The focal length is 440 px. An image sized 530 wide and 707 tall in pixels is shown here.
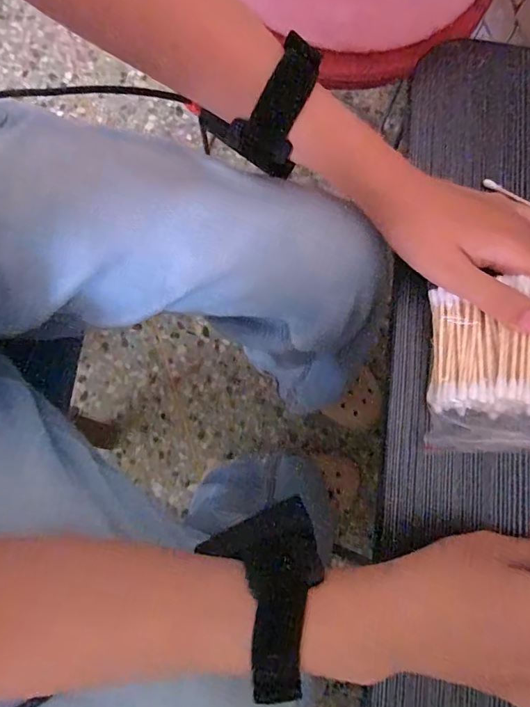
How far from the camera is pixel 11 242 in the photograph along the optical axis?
315 millimetres

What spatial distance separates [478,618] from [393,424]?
0.117 meters

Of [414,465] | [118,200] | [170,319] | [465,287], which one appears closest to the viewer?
[465,287]

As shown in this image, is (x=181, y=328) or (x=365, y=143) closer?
(x=365, y=143)

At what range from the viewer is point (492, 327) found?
0.761 ft

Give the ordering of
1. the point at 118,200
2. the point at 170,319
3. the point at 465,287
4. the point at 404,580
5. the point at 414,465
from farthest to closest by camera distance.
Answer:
the point at 170,319
the point at 118,200
the point at 414,465
the point at 465,287
the point at 404,580

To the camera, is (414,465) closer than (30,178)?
Yes

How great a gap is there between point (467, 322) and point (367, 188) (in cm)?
9.3

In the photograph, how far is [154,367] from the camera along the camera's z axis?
74.4cm

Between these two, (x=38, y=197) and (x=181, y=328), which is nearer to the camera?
(x=38, y=197)

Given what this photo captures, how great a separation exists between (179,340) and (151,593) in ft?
1.832

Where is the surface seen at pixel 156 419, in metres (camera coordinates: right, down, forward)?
(-0.172, 0.102, 0.735)

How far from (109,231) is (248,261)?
0.098 meters

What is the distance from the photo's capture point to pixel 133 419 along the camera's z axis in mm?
743

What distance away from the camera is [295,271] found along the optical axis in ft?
0.933

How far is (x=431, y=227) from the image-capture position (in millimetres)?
229

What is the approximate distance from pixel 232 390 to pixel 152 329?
0.545 ft

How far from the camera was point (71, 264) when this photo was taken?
0.312 m

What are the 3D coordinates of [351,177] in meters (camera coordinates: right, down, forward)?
(0.050, -0.101, 0.244)

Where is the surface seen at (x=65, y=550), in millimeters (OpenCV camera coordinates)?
(-102, 100, 244)

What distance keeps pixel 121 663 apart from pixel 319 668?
8.8 centimetres

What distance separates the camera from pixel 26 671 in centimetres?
21.3

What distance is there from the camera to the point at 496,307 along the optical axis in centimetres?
22.8
